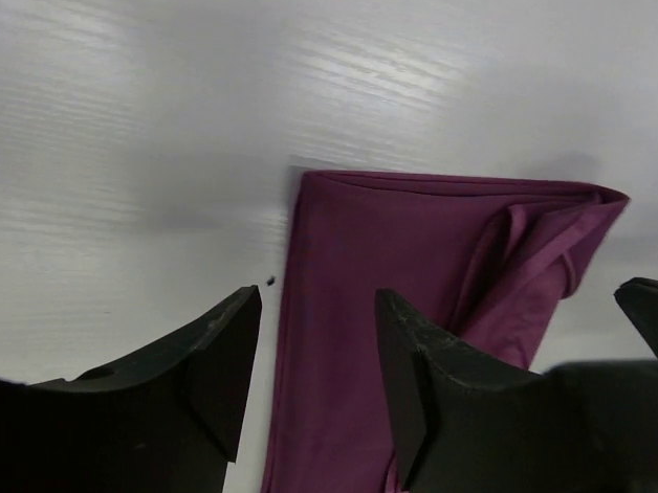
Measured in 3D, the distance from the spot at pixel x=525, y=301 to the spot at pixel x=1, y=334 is 259 mm.
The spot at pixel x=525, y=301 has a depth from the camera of 238 mm.
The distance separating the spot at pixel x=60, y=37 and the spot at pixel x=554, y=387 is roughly 167 mm.
